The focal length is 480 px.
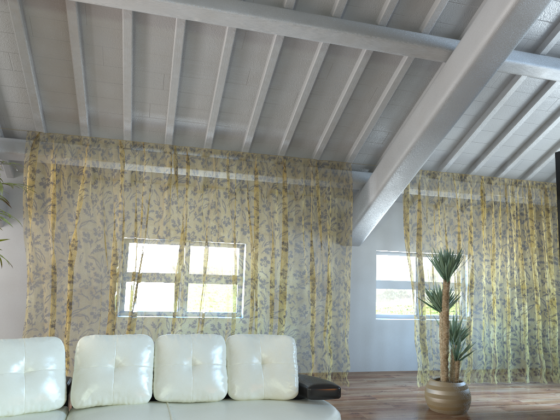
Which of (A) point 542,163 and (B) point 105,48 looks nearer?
(B) point 105,48

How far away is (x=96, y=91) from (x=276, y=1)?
76.6 inches

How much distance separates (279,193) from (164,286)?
3352 mm

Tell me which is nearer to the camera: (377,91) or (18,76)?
(18,76)

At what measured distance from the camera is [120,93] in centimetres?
472

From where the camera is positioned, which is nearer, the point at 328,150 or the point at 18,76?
the point at 18,76

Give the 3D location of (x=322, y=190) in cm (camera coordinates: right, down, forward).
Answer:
(101, -48, 1161)

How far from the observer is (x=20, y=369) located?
9.32ft

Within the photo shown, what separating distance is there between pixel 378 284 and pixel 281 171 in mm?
5109

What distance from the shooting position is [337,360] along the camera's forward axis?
10872 mm

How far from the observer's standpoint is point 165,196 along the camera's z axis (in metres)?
11.1

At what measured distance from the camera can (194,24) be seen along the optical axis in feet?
13.6

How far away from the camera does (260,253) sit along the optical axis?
434 inches

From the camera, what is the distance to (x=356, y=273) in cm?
652

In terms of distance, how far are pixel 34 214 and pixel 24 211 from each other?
207mm

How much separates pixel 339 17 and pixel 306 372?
8218mm

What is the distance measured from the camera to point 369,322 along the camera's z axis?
6.49 meters

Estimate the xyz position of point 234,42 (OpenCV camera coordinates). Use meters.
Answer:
(-0.41, -1.50, 4.35)

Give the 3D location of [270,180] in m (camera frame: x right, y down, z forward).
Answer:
(-0.21, -0.68, 11.13)

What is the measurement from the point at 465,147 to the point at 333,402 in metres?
3.30

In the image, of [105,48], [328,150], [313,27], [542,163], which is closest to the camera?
[313,27]

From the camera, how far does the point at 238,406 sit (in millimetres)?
3060

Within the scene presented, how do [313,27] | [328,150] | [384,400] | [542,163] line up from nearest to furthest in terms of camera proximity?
[313,27] < [384,400] < [328,150] < [542,163]
